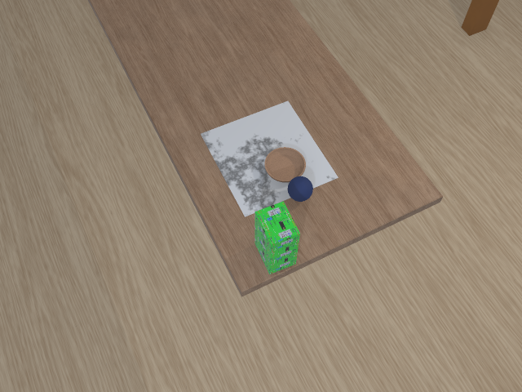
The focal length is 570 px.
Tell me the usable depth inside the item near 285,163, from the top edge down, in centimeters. 1.4
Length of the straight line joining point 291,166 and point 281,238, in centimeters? 29.6
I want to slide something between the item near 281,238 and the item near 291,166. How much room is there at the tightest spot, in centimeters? 12.6
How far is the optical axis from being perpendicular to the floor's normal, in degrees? 59
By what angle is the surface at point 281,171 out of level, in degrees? 0
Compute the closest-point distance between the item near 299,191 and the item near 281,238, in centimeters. 8.0
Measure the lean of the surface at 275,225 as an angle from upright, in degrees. 90
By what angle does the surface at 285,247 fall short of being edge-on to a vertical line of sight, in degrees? 0
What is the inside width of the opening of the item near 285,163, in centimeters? 8.9
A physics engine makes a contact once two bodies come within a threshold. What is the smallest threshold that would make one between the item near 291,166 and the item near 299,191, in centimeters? 0.7
